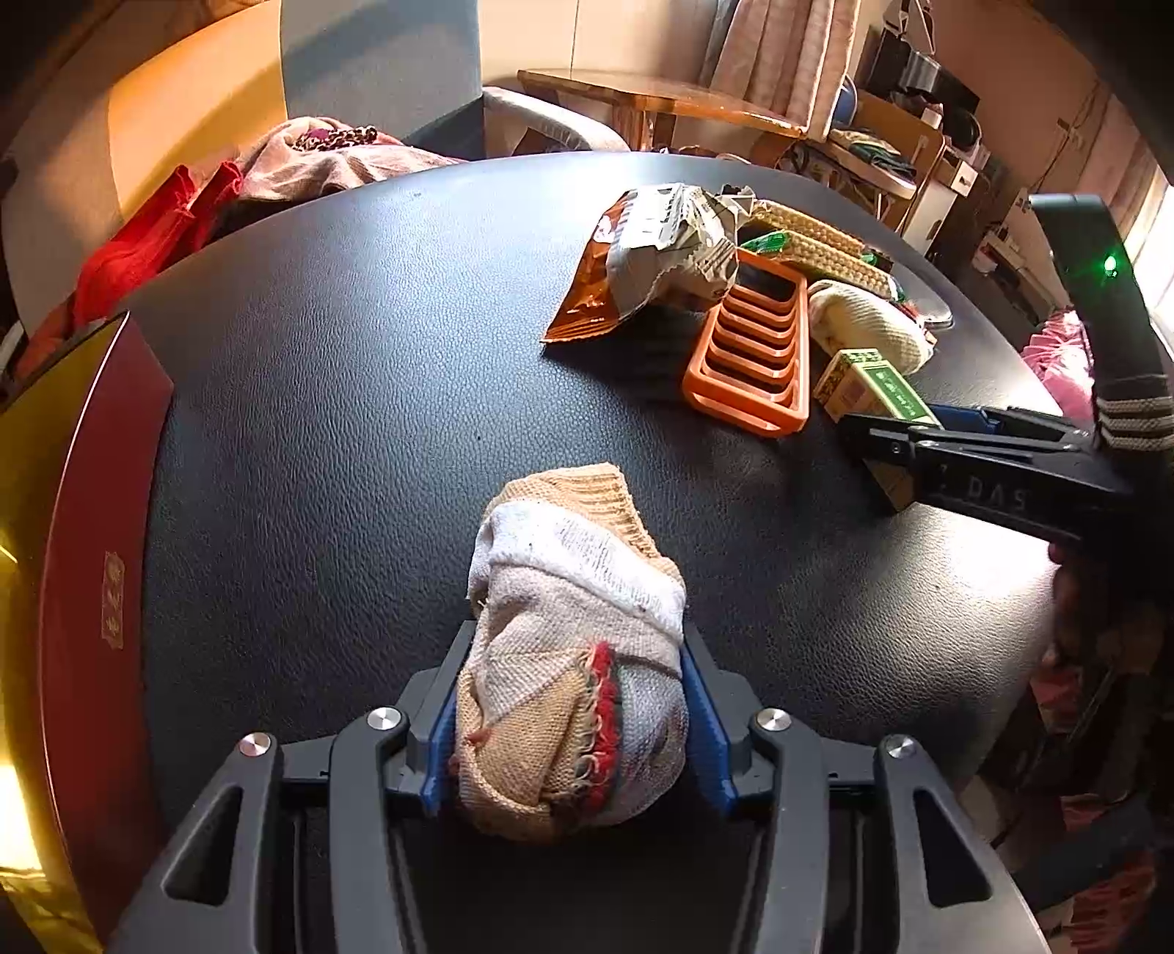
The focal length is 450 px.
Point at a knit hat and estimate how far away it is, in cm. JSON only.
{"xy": [572, 717], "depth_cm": 7.9}
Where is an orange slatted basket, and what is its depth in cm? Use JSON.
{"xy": [748, 376], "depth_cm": 17.4}
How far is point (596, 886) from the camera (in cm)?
9.3
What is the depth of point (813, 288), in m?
0.198
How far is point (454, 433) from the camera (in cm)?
16.1
